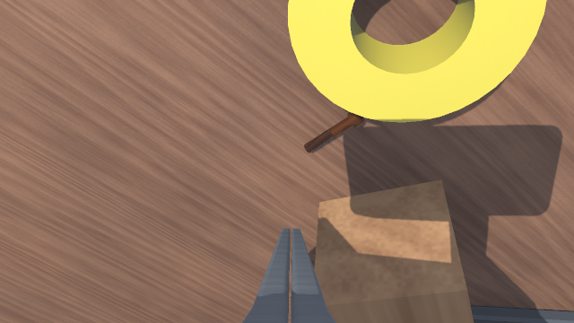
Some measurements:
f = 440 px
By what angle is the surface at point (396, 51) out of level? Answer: Approximately 90 degrees
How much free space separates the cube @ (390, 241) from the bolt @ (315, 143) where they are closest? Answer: Approximately 0.030 m
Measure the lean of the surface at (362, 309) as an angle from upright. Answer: Approximately 90 degrees
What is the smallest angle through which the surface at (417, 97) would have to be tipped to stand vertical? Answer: Approximately 90 degrees
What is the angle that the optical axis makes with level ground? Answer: Approximately 50 degrees
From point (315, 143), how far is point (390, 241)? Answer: Approximately 0.046 m
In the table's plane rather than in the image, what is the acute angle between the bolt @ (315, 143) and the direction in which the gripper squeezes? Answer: Approximately 43 degrees
